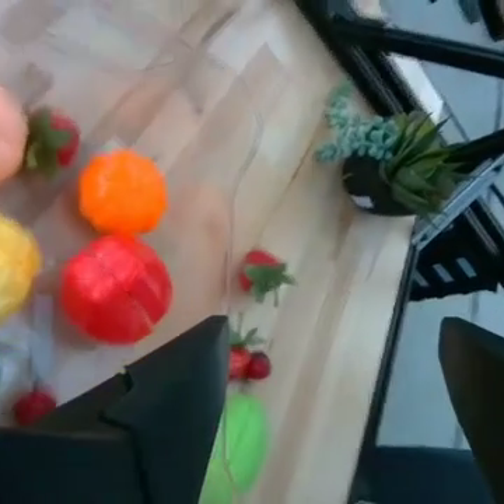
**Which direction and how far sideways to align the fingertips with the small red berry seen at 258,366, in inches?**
left by 1.4 in

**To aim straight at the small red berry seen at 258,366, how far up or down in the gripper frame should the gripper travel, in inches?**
down by 5.0 in

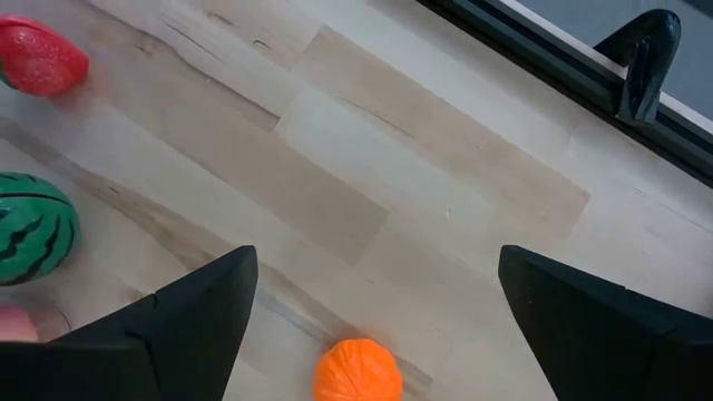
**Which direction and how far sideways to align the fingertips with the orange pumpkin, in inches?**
left by 0.4 in

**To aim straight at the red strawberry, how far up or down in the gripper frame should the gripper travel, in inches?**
up by 2.2 in

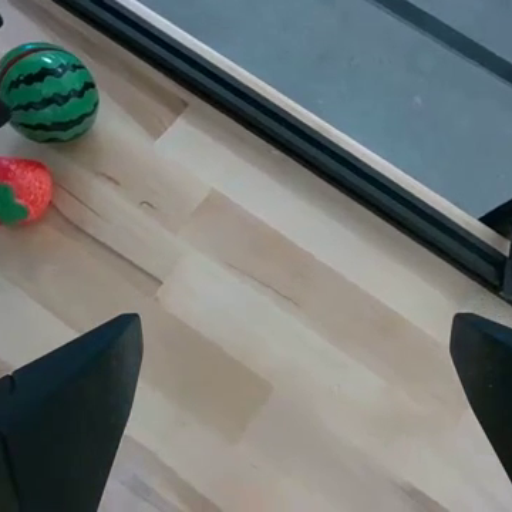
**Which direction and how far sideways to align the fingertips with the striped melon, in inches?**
left by 5.8 in

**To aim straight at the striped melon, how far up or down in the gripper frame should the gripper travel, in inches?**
up by 2.0 in

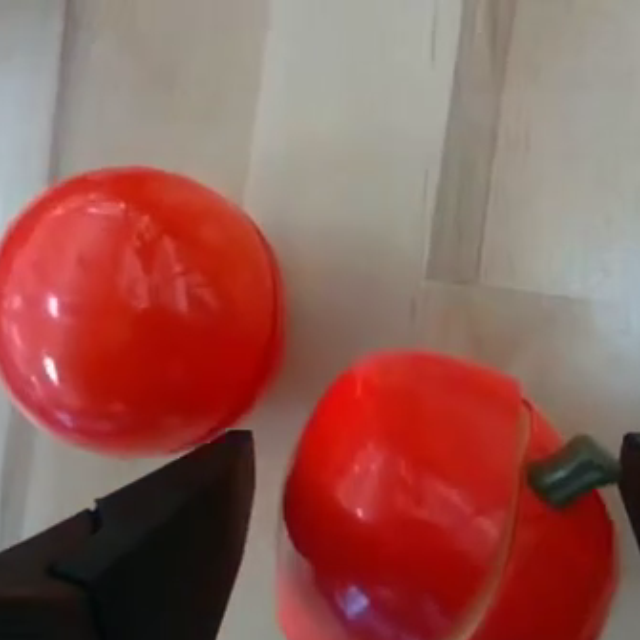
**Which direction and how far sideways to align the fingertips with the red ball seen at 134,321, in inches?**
left by 2.0 in

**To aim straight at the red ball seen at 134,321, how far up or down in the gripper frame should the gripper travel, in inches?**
up by 1.0 in

